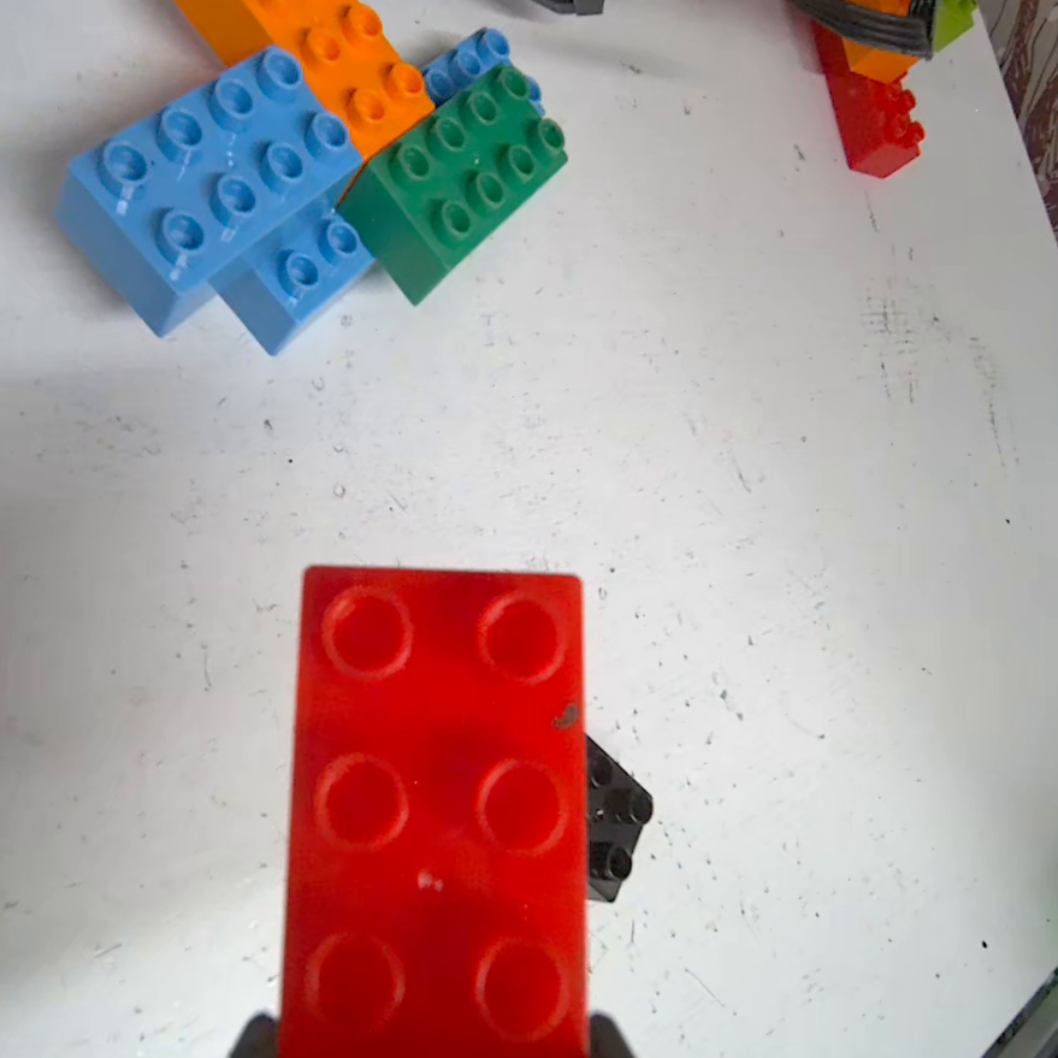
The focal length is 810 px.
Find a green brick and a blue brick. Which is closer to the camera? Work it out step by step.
Green brick: at (449, 179), depth ≈ 22.2 cm
Blue brick: at (193, 184), depth ≈ 18.5 cm
Compare the depths: 18.5 < 22.2
Closer to the camera: blue brick
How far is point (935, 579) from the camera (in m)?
0.37
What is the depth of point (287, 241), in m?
0.20
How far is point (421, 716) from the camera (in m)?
0.09
